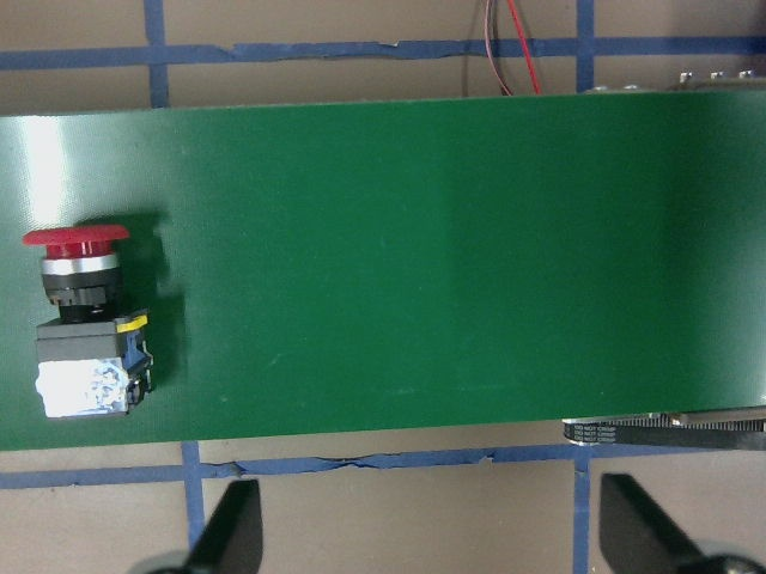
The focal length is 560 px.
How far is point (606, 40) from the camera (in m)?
0.31
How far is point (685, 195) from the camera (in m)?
0.26
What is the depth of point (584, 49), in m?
0.31
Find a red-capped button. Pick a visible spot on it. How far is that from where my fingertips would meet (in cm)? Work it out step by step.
Where the fingertips would meet: pixel (426, 487), depth ≈ 16.0 cm
Red-capped button: pixel (89, 239), depth ≈ 23.4 cm
Ahead = object depth - fingertip depth = 23.4 - 16.0 = 7.4 cm
Right of the fingertips ≈ -13.6 cm
Down from the fingertips ≈ -7.8 cm
Total distance = √(ahead² + right² + down²) = √(7.4² + (-13.6)² + (-7.8)²) = 17.3 cm
